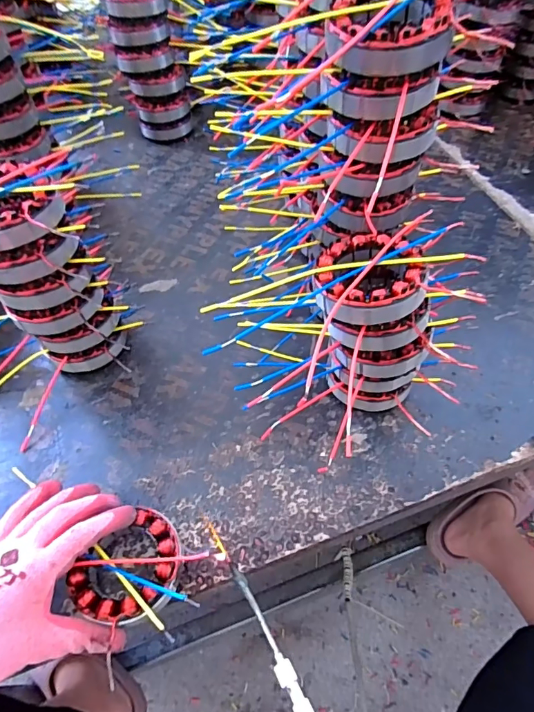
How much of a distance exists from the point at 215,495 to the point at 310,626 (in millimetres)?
565

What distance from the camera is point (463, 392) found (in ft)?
1.498

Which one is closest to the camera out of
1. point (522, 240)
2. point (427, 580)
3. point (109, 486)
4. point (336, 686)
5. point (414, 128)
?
point (414, 128)

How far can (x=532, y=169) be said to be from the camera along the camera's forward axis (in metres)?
0.671

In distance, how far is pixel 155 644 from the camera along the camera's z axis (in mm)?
684

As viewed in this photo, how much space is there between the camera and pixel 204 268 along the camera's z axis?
0.591 m

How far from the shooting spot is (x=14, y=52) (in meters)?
0.527

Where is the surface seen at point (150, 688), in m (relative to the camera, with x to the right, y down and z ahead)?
(-0.206, 0.590, 0.772)

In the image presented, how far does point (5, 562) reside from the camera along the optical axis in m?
0.306

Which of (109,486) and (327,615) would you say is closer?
(109,486)

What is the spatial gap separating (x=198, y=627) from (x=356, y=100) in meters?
0.735

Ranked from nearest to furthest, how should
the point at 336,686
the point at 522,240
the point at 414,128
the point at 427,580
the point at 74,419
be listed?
the point at 414,128
the point at 74,419
the point at 522,240
the point at 336,686
the point at 427,580

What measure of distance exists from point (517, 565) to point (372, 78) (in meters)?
0.582

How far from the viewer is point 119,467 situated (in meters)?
0.427

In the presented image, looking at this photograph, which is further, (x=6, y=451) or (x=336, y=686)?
(x=336, y=686)

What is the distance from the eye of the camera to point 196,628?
69.3cm

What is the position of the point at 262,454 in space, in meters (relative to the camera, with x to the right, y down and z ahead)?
(-0.004, 0.096, 0.427)

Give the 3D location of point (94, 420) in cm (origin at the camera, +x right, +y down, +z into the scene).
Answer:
(-17.5, 6.7, 46.1)

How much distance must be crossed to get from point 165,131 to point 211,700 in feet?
3.209

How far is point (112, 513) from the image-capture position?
13.64 inches

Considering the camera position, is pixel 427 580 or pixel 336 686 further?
pixel 427 580

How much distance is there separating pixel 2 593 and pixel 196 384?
0.812ft

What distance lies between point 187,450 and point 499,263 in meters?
0.444
